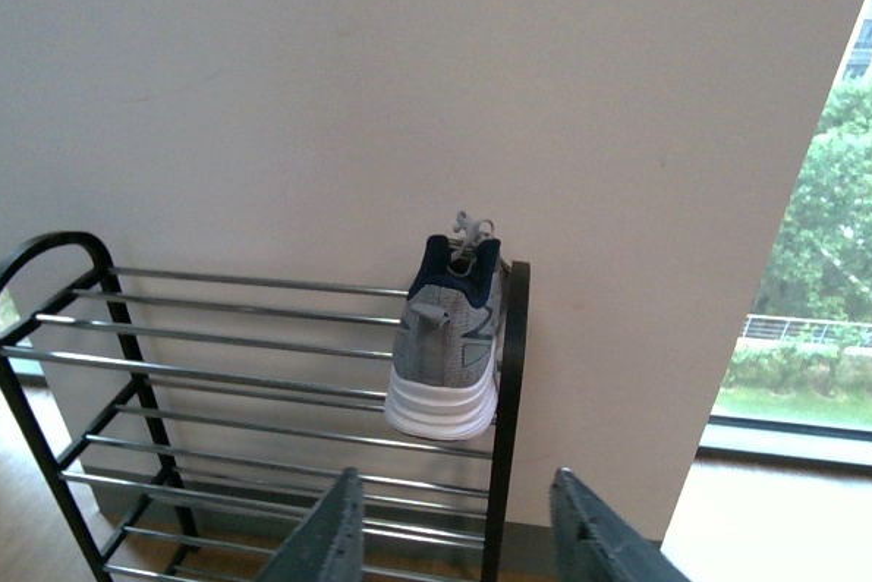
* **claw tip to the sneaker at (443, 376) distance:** 282 millimetres
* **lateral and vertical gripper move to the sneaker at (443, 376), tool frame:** right: 14 millimetres, down: 134 millimetres
